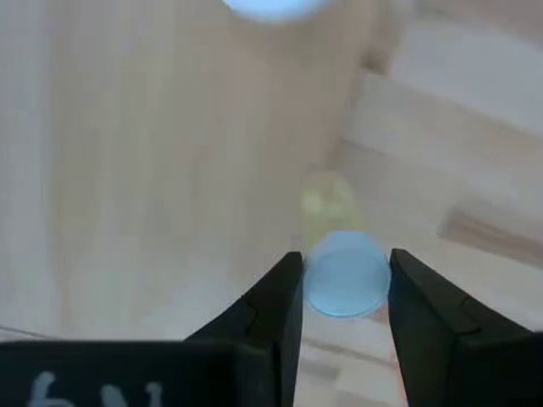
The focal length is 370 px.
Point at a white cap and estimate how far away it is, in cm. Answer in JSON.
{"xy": [345, 282], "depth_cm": 9.9}
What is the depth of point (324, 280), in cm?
9.9
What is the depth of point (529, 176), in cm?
24.4
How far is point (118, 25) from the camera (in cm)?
16.4
